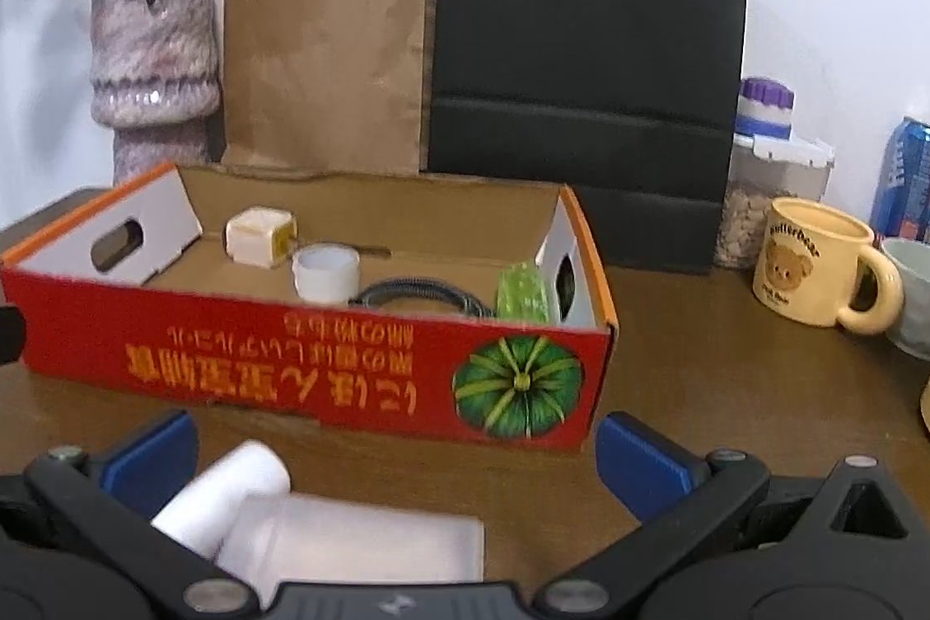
Input: If the white bottle seen at (x=316, y=526) were picked up and set down at the yellow bear mug seen at (x=819, y=270), which way would it have moved across the image: left or right?
Output: right
Input: Direction in the image for moving the red cardboard box seen at (x=267, y=361) to the white cube seen at (x=259, y=237)? Answer up or down.
Output: up
Input: Would getting the red cardboard box seen at (x=267, y=361) to the white bottle seen at (x=316, y=526) involve moving it closer to the camera or farther from the camera?
Output: closer
Input: To reach the white bottle seen at (x=316, y=526), which is stationary, would the white cube seen at (x=259, y=237) move closer to the camera or farther from the camera?
Output: closer
